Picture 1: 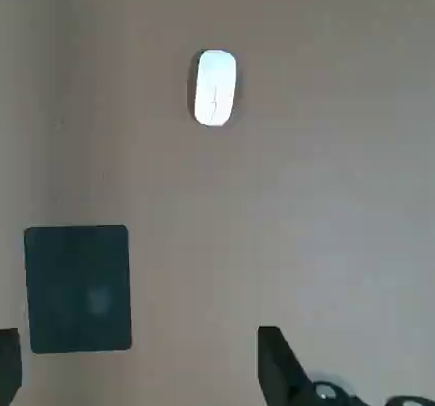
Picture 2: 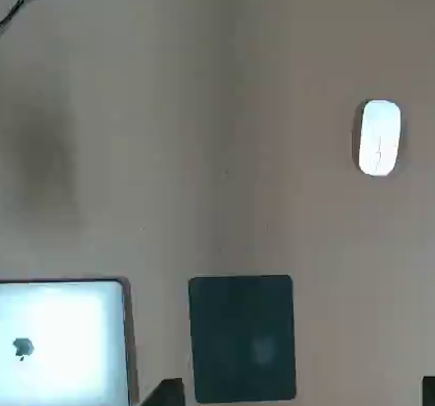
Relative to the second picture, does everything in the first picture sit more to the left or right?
left

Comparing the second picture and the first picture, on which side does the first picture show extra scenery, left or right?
right

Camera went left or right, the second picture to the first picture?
right

